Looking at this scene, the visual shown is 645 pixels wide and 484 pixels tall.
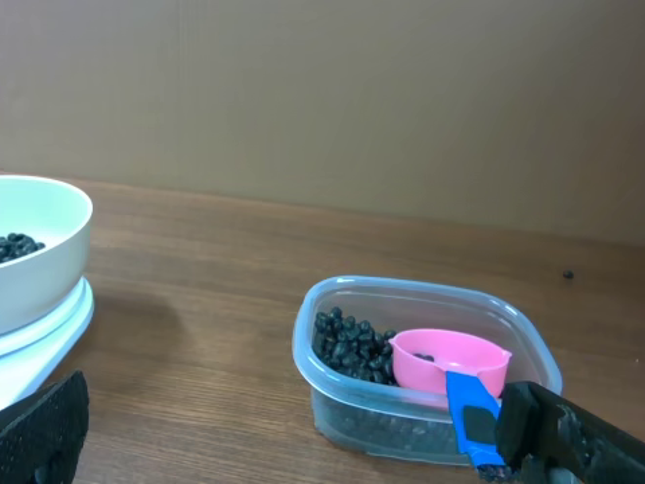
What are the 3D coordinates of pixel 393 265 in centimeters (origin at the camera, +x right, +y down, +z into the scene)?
(8.0, 2.7, 50.6)

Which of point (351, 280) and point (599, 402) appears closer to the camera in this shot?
point (351, 280)

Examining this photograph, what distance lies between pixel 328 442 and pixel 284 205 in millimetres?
387

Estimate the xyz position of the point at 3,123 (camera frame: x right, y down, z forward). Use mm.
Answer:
(-460, -172, 599)

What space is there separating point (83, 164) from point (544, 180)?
652 millimetres

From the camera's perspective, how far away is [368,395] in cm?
23.7

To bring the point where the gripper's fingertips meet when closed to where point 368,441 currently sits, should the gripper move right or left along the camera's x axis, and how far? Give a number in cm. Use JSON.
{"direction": "right", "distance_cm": 3.3}

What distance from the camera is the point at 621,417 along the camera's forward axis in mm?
341

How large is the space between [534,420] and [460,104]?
0.53 metres

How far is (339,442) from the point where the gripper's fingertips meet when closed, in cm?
21.1

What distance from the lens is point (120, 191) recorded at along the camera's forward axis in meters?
0.60

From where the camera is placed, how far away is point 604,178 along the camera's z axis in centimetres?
59.4

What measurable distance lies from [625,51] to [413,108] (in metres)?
0.25

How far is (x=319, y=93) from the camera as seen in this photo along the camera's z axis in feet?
1.84

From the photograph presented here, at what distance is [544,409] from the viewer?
85 mm

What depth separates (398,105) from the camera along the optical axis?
563mm

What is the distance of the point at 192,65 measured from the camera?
1.812 feet

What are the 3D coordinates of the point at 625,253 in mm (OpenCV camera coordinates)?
(405, 15, 601)

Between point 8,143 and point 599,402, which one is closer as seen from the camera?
point 599,402

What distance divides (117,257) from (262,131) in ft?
0.83

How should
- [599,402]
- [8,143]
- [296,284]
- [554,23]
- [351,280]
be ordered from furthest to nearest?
[8,143], [554,23], [296,284], [599,402], [351,280]

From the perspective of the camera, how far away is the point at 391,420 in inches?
9.80

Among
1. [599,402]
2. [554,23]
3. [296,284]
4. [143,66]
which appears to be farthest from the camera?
[143,66]

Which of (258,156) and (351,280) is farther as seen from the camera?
(258,156)

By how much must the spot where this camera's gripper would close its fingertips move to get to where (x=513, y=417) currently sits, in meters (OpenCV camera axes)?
(0.047, 0.003, 0.002)

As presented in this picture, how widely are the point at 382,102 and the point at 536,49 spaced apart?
18.8 centimetres

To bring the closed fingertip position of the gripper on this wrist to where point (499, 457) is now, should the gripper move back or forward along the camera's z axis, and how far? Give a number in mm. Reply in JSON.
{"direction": "forward", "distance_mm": 82}
